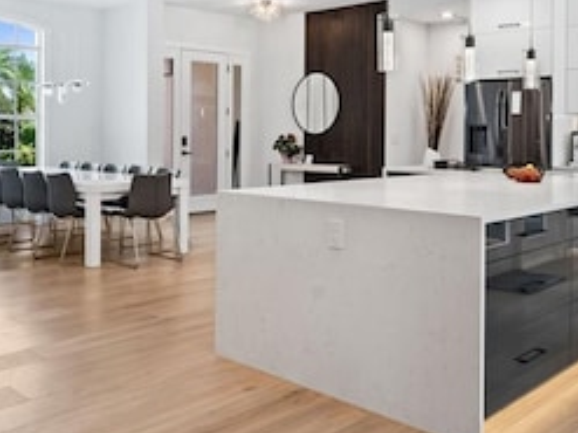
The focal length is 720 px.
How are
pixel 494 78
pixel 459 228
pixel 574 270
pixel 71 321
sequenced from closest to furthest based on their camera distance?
pixel 459 228 < pixel 574 270 < pixel 71 321 < pixel 494 78

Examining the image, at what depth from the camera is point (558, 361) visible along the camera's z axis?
3307 millimetres

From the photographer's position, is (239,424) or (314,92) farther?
(314,92)

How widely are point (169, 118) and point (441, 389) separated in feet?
23.0

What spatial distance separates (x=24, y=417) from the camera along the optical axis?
9.74 ft

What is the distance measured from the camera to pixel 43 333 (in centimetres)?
412

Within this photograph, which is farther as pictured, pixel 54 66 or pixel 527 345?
pixel 54 66

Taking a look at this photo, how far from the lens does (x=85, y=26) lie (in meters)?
8.98

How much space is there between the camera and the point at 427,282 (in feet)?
9.30

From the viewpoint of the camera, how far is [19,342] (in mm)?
3944

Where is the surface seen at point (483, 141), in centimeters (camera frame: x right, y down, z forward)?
(194, -78, 730)

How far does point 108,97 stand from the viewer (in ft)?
30.2

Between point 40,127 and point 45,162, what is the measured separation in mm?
436

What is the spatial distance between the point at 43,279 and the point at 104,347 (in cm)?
190

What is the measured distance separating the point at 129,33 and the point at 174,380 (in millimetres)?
6353

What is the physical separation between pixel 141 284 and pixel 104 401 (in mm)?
2311

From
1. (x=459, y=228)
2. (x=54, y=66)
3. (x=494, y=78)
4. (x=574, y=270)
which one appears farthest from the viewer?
(x=54, y=66)

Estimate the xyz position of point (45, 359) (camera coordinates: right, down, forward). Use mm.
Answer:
(-1230, 704, 3682)

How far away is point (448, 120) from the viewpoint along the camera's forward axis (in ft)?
30.3

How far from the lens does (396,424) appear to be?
9.76ft

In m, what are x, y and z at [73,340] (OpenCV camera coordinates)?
(-1.18, 0.66, 4.00)

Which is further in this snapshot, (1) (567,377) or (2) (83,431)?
(1) (567,377)

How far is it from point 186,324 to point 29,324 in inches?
36.4
